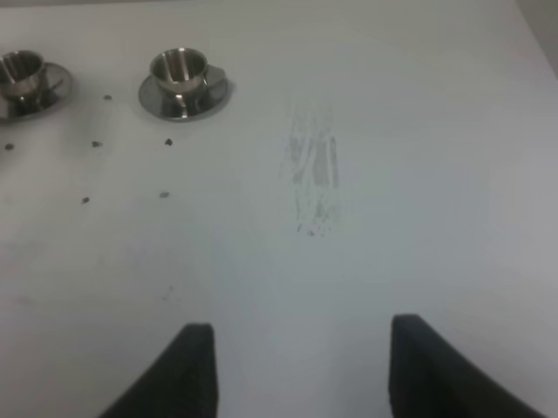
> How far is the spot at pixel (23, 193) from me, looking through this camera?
About 491 mm.
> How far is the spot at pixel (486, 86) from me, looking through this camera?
About 551 mm.
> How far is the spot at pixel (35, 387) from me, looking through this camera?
About 90 mm.
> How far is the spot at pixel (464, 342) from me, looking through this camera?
About 374 mm.
